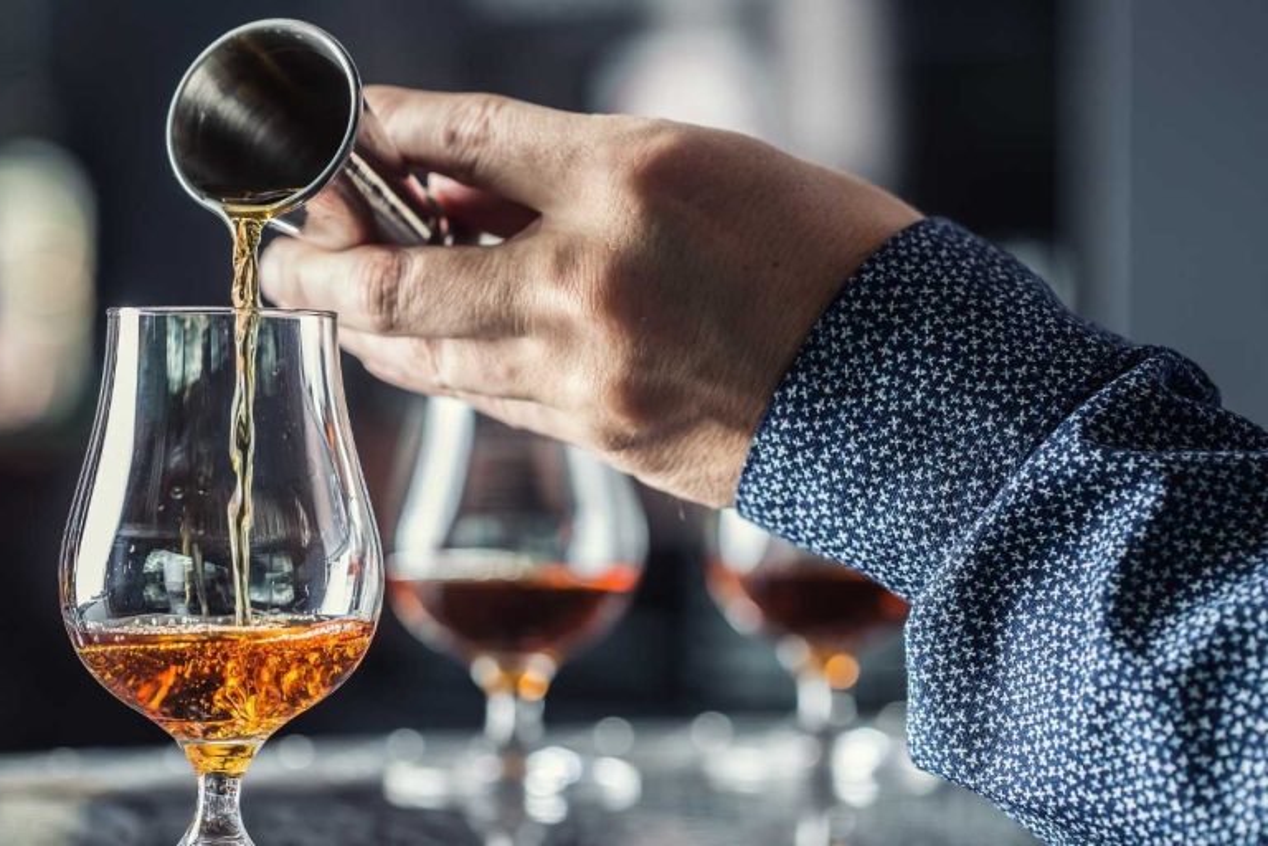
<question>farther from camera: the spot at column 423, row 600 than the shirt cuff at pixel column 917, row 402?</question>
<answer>Yes</answer>
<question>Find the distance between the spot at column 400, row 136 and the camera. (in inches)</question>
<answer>Its depth is about 32.6 in.</answer>
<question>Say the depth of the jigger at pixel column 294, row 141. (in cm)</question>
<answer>Close to 80.0 cm.</answer>
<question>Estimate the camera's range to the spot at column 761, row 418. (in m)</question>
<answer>Maybe 0.802 m.</answer>
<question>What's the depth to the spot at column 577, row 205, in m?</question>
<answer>0.795 m, roughly.</answer>
